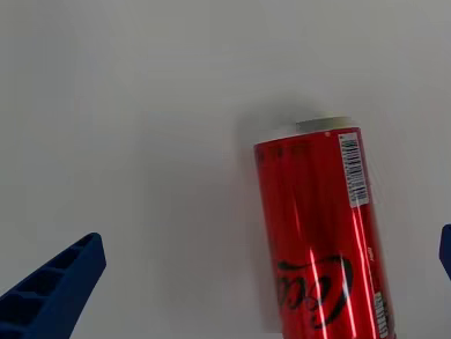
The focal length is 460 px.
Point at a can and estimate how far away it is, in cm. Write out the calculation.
Pixel: (325, 238)
Endpoints: (272, 259), (377, 240)
Size in pixels = sqrt((377 - 272)**2 + (259 - 240)**2) = 107 px
Real size ~ 4.8 cm
Distance from the camera = focal length * real size / size in pixels = 460 * 4.8 / 107 = 20.6 cm
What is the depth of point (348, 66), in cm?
26.3
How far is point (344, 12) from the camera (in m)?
0.269
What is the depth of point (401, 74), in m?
0.269
